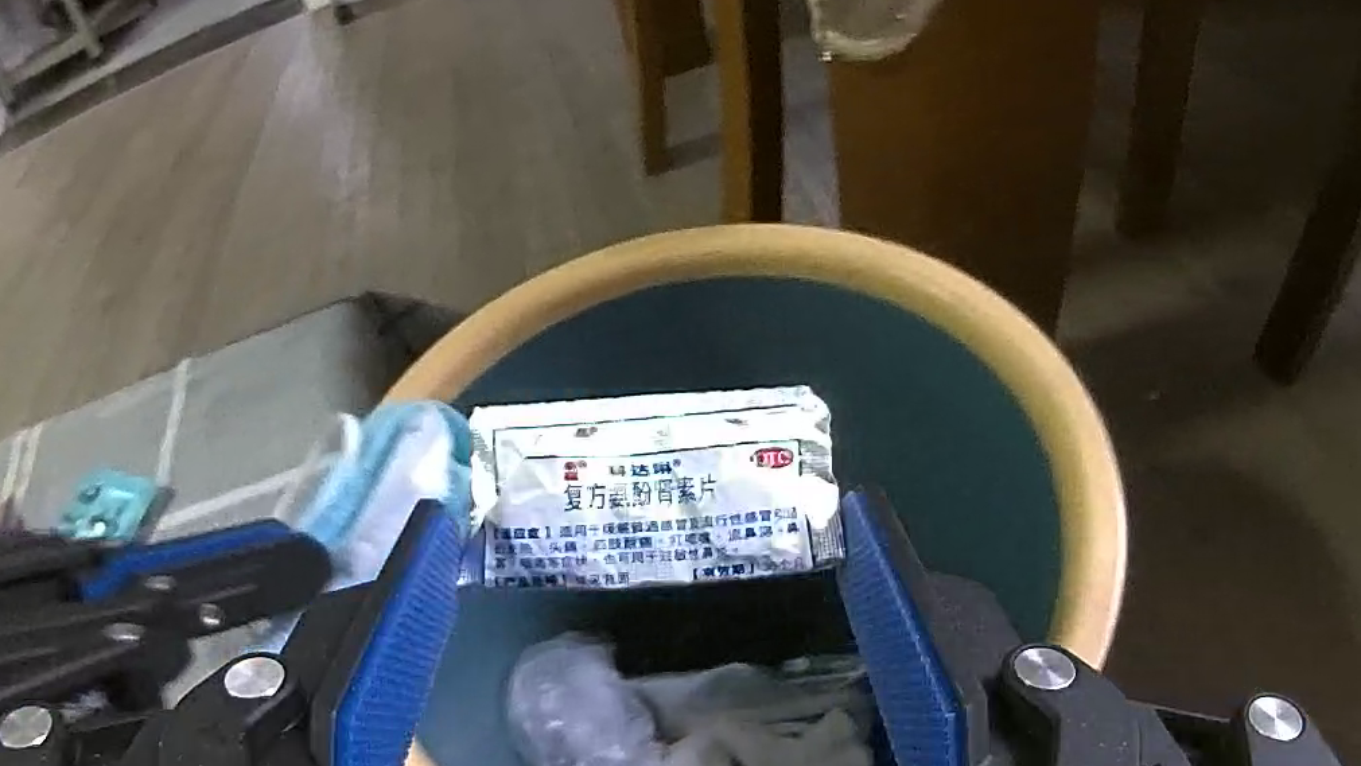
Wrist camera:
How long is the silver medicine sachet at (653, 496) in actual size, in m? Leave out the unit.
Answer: 0.053
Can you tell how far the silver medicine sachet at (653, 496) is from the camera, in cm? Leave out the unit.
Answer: 11.7
